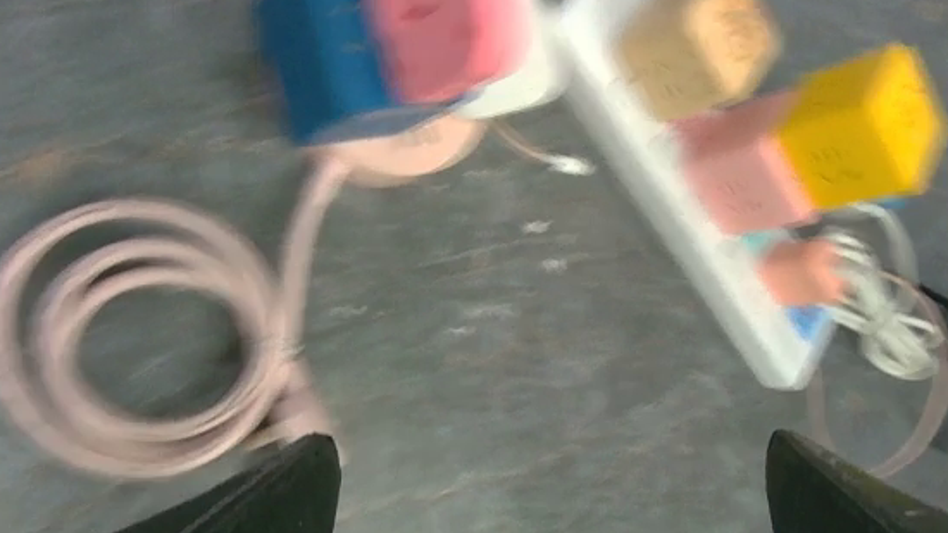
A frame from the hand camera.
**Which direction, right or left, gets the blue cube seen at (x=319, y=50) over to the white adapter seen at (x=776, y=340)?**
right

**gripper goes 4 in forward, fingertips past the white adapter seen at (x=776, y=340)?**
no

**As seen in the frame, should the white adapter seen at (x=776, y=340) be carried up or down to reach the blue cube seen at (x=319, y=50)?**
up

**If a person carried the blue cube seen at (x=319, y=50) to the white adapter seen at (x=776, y=340), would they be moving it farther from the camera or closer to the camera?**
farther

